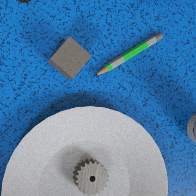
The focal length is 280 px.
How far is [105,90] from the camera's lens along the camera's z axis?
0.376m

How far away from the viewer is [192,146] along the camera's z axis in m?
0.412

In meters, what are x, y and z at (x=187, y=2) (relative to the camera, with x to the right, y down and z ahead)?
(0.125, -0.135, 0.409)

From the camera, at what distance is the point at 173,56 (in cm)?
40.3

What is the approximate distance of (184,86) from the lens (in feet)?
1.340

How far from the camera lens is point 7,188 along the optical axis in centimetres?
32.1

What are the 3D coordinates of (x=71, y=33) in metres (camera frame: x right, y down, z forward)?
(-0.035, -0.083, 0.362)

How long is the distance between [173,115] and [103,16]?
0.548 feet

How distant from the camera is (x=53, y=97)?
1.168ft

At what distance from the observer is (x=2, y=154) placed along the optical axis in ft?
1.109

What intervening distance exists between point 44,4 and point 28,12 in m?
0.023

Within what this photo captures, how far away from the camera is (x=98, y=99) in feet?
1.223

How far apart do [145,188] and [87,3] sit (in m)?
0.256

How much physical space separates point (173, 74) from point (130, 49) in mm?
73
